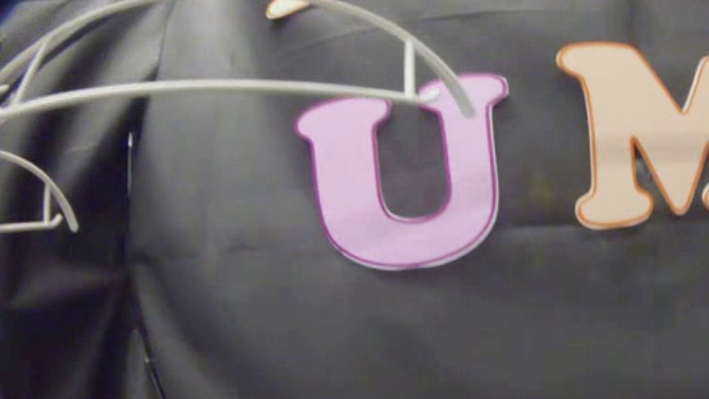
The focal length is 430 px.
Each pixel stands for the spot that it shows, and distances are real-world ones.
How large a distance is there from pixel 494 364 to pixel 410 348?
4.77 inches

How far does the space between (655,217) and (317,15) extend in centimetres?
65.3

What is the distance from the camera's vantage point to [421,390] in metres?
0.529

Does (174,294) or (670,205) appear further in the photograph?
(174,294)

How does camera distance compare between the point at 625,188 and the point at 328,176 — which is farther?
the point at 328,176

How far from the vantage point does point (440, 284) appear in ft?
1.797

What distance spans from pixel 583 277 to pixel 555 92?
0.979 feet

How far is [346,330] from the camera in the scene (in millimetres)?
576

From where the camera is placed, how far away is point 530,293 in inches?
20.02

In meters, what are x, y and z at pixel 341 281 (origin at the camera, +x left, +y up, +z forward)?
(0.020, -0.129, 0.592)

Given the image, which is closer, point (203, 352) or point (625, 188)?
point (625, 188)

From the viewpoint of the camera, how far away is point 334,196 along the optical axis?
24.28 inches

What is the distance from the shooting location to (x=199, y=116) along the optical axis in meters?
0.685

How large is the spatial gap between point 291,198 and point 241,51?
1.136 feet

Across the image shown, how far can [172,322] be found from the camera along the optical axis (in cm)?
64.1

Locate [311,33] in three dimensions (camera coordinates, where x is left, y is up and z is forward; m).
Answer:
(0.100, 0.317, 0.666)

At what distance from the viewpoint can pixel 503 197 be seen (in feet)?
1.761

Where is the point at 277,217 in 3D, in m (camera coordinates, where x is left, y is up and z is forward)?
(0.118, -0.024, 0.638)

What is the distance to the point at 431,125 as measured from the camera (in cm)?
57.9

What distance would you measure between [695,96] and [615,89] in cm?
13.2

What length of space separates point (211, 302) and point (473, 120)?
50.9cm
